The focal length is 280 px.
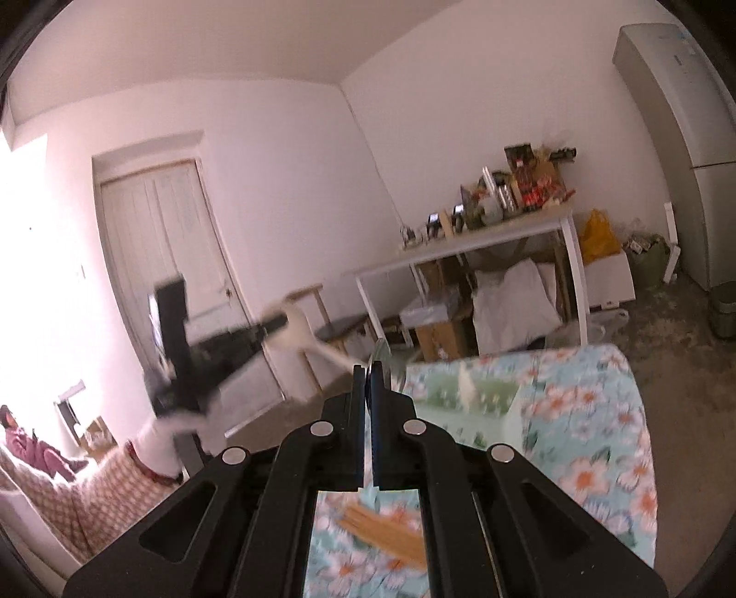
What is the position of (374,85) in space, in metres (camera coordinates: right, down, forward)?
(0.105, -2.225, 2.256)

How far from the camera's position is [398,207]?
2668mm

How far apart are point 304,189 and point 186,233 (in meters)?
0.991

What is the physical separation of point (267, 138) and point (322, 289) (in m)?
1.336

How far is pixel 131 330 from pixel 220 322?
0.638 metres

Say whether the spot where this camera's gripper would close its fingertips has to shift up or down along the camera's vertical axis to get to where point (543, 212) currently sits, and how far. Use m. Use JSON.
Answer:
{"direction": "up", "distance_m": 0.426}

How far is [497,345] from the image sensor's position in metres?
1.488

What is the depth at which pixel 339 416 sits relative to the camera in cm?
8.8

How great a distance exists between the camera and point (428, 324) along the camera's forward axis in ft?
4.997

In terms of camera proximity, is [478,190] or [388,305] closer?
[478,190]

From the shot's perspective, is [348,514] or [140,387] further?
[140,387]

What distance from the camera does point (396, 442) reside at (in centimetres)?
7.6

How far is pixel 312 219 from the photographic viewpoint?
2.120 metres

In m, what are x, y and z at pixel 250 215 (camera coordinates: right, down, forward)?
(-0.802, -0.624, 1.824)

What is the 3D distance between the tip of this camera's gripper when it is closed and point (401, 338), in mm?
2027

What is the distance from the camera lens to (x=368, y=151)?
2.623 metres

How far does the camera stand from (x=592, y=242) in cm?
132.5

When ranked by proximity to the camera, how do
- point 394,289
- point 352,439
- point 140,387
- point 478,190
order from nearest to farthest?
1. point 352,439
2. point 140,387
3. point 478,190
4. point 394,289

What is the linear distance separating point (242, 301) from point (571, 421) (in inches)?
74.90

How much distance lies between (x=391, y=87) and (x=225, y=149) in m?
1.670

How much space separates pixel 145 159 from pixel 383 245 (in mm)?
2185

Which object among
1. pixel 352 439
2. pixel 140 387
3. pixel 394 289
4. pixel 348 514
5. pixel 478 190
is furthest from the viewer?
pixel 394 289

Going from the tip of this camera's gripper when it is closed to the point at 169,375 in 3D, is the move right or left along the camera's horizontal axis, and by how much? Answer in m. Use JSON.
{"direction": "left", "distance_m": 0.158}

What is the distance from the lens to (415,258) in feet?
4.151

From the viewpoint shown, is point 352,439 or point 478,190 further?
point 478,190

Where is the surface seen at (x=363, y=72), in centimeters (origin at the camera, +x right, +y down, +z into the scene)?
(-0.8, -244.3, 225.4)

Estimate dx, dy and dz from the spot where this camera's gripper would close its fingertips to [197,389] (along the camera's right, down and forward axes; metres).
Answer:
(-0.139, 0.034, 0.068)
